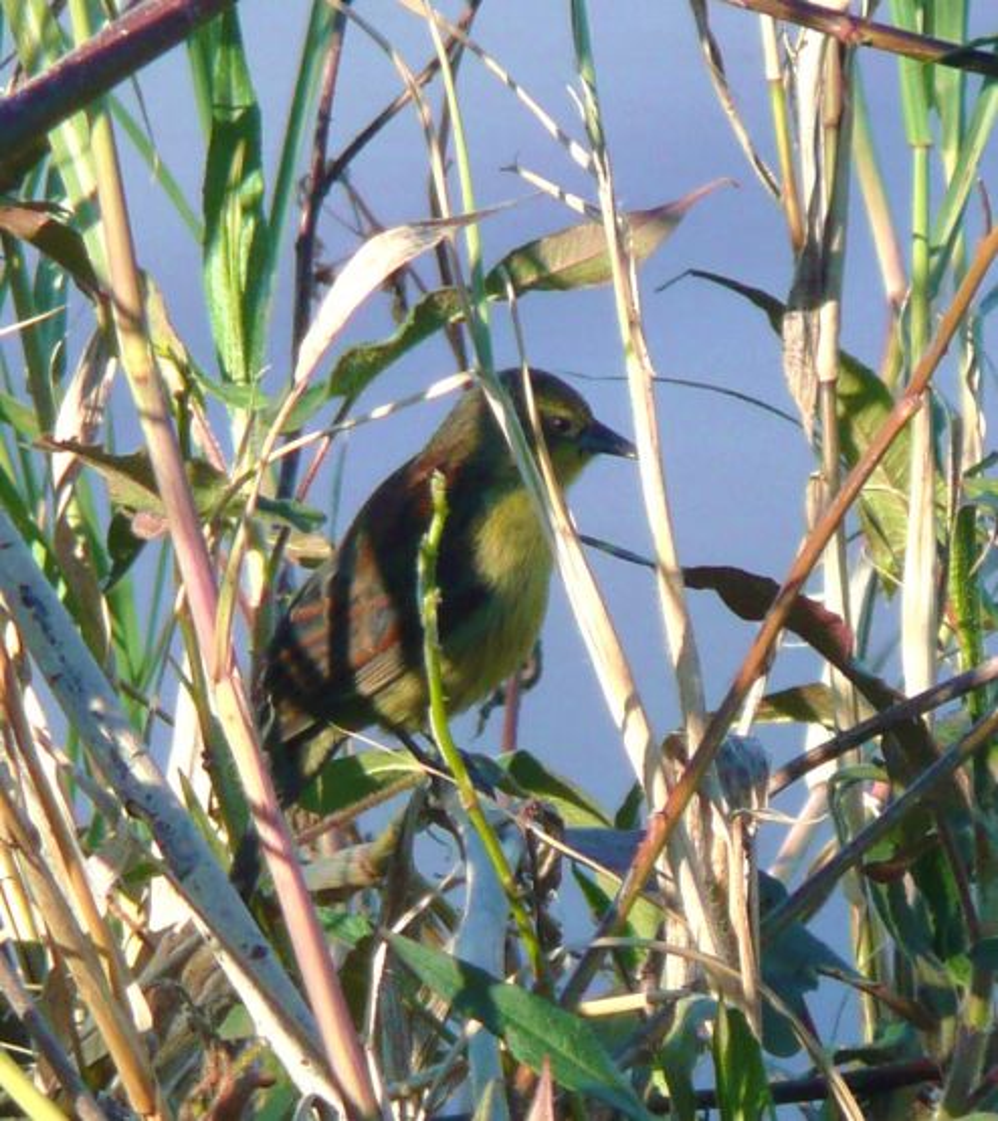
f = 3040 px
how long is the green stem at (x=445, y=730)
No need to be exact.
I'd guess 13 centimetres.
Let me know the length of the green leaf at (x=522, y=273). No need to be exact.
I'd put the green leaf at (x=522, y=273) at 13 centimetres.
